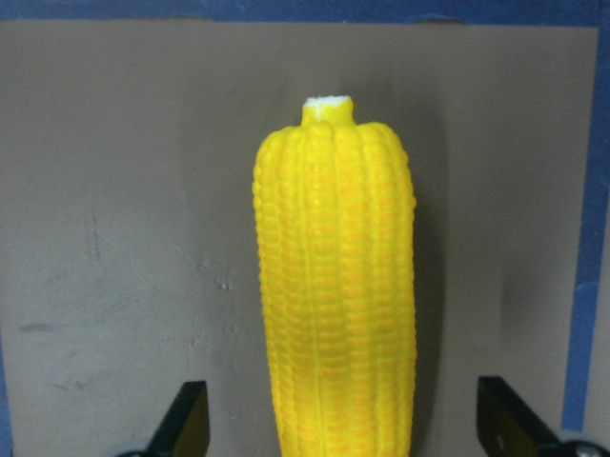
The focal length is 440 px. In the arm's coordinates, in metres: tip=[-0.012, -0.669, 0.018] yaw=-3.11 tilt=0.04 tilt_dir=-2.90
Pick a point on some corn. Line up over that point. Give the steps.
Corn: at (334, 189)
Where the gripper would land: (339, 389)
Offset right in the image ≈ -0.004 m
Offset up in the image ≈ 0.072 m
Image right, in the arm's axes = (cos(yaw), sin(yaw)) = (cos(-3.11), sin(-3.11)) = (-1.000, -0.032)
Image up, in the arm's axes = (-sin(yaw), cos(yaw)) = (0.032, -1.000)
Move = offset right × image right + offset up × image up = -0.004 × (-1.000, -0.032) + 0.072 × (0.032, -1.000) = (0.006, -0.072) m
New position = tip + move = (-0.012, -0.669) + (0.006, -0.072) = (-0.006, -0.741) m
Distance to move = √(0.006² + (-0.072)²) = 0.072 m
Lined up already (within 0.02 m)? 0.072 ≥ 0.02, so no
